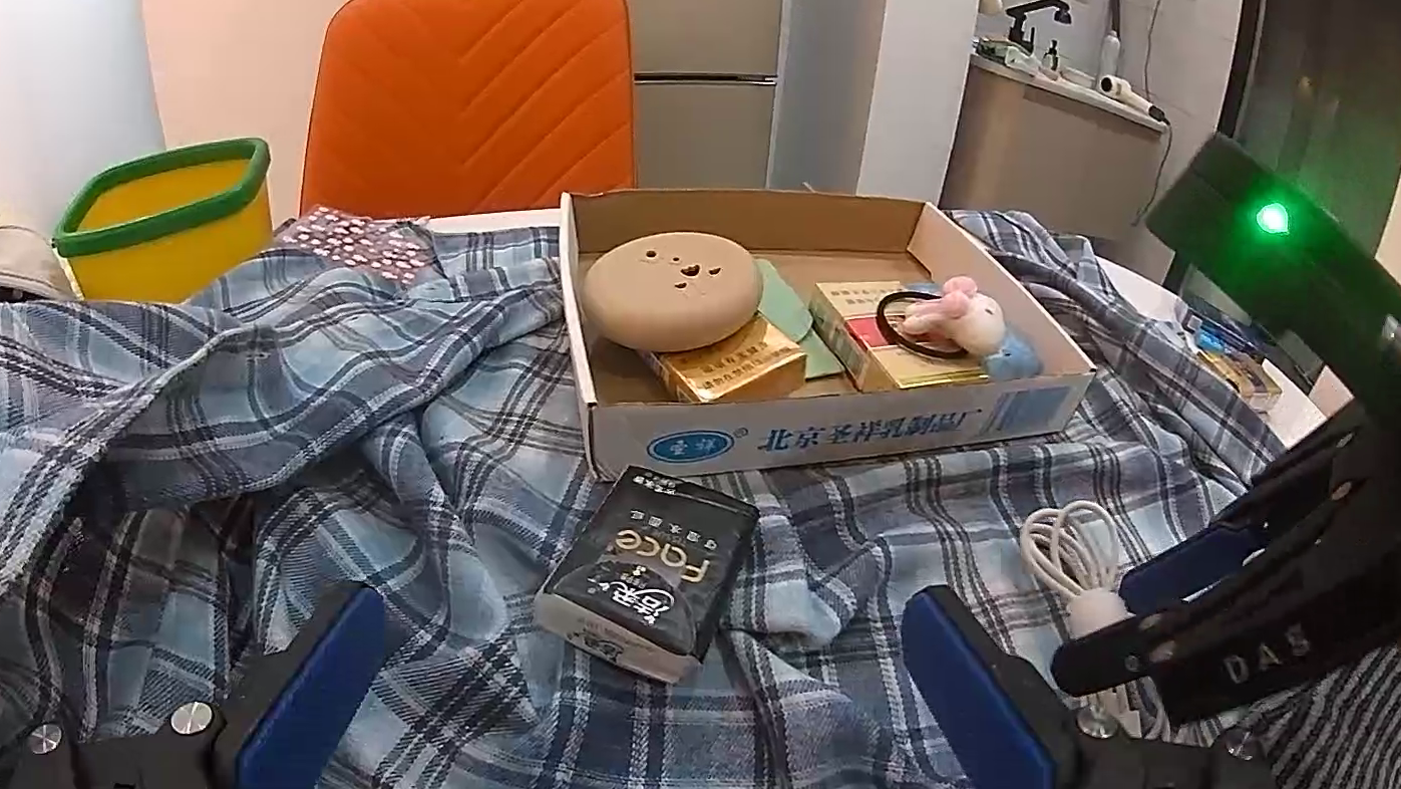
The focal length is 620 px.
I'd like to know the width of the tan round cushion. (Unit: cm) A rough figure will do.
8
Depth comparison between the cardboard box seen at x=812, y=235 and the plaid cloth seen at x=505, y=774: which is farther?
cardboard box
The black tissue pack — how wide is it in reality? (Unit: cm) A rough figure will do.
5
